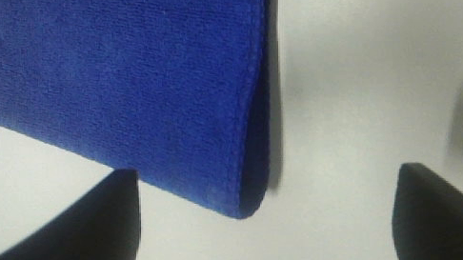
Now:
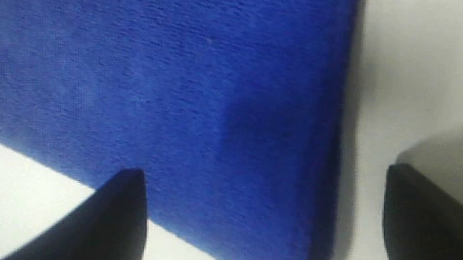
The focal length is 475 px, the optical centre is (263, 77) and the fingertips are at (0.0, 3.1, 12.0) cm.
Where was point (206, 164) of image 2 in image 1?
[164, 117]
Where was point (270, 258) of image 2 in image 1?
[211, 182]
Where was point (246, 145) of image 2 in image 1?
[194, 96]
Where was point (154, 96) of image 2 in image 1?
[123, 65]
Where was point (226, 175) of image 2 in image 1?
[178, 123]
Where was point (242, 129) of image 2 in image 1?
[191, 83]
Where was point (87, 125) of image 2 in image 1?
[69, 97]
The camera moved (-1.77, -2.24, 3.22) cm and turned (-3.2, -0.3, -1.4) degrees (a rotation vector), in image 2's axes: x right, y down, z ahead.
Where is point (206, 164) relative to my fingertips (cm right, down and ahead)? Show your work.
Match in image 1: (164, 117)
Lens distortion: small
With the camera's turn undone = (164, 117) rotated by (3.2, 0.3, 1.4) degrees = (166, 88)
Disparity in y = 88 - 164 = -76 px
Pixels from centre = 88 - 77 = 11 px
Depth = (focal length * move down - pixels from centre * move ahead) / disparity = (475 * (-2.24) - 11 * 3.22) / (-76) = (-1064 - 35.42) / (-76) = -1099.42 / (-76) = 14.5 cm
Right of the camera = (x - centre x) * depth / focal length = (206 - 263) * 14.5 / 475 = -1.7 cm
Down from the camera = (y - centre y) * depth / focal length = (164 - 77) * 14.5 / 475 = 2.7 cm
Offset = (right, down, depth) - fingertips = (-1.7, 2.7, 14.5) - (0.0, 3.1, 12.0) = (-1.7, -0.4, 2.5) cm
Between the fingers? no
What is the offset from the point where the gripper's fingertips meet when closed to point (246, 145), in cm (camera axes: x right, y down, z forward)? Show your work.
Match in image 1: (194, 96)
Lens distortion: small
With the camera's turn undone = (194, 96) rotated by (3.2, 0.3, 1.4) degrees = (196, 68)
Disparity in y = 68 - 145 = -77 px
Pixels from centre = 68 - 77 = -9 px
Depth = (focal length * move down - pixels from centre * move ahead) / disparity = (475 * (-2.24) - (-9) * 3.22) / (-77) = (-1064 - (-28.98)) / (-77) = -1035.02 / (-77) = 13.4 cm
Right of the camera = (x - centre x) * depth / focal length = (246 - 263) * 13.4 / 475 = -0.5 cm
Down from the camera = (y - centre y) * depth / focal length = (145 - 77) * 13.4 / 475 = 1.9 cm
Offset = (right, down, depth) - fingertips = (-0.5, 1.9, 13.4) - (0.0, 3.1, 12.0) = (-0.5, -1.2, 1.4) cm
Between the fingers? no
